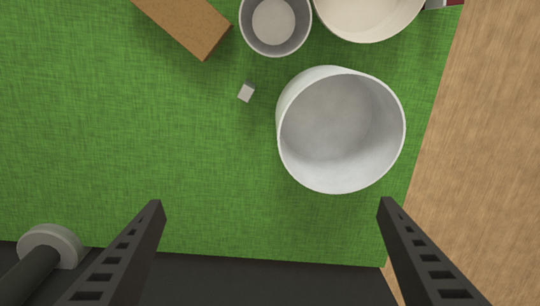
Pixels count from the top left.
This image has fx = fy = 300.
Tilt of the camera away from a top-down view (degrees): 21
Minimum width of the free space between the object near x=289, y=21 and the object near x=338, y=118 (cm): 3.1
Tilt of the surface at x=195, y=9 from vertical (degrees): 90
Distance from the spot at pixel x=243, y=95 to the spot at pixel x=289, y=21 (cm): 10.7
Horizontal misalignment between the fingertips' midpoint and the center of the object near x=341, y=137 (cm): 8.2
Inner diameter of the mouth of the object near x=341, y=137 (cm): 13.1
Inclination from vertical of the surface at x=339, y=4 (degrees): 90
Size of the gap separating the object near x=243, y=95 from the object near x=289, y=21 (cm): 3.8
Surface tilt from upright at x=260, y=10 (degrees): 90
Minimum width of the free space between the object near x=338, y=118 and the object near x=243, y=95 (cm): 3.4
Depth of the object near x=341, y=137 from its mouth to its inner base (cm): 9.2
